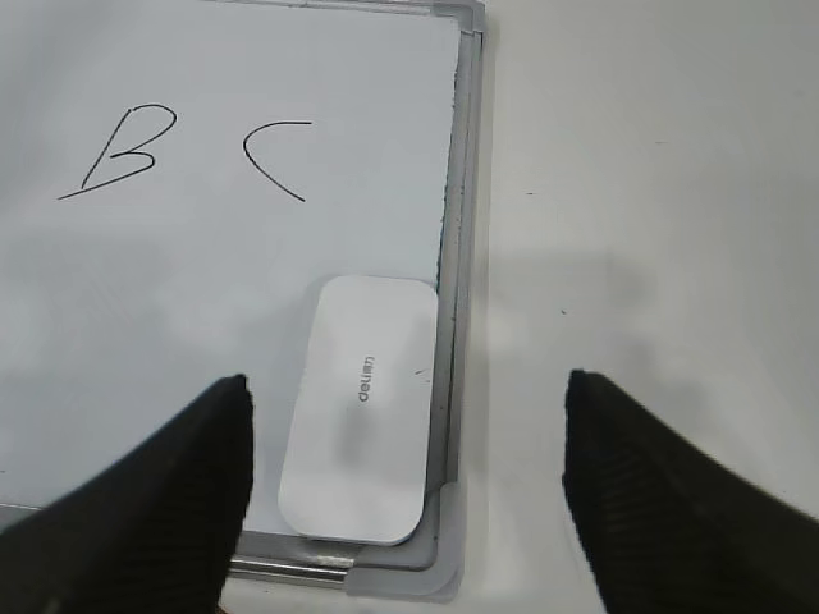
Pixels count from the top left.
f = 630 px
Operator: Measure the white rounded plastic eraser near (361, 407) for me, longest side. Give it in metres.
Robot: 0.133 metres
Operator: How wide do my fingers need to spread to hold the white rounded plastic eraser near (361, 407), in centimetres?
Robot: 6.2 centimetres
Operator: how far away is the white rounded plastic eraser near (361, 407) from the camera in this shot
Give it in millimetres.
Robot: 287 millimetres
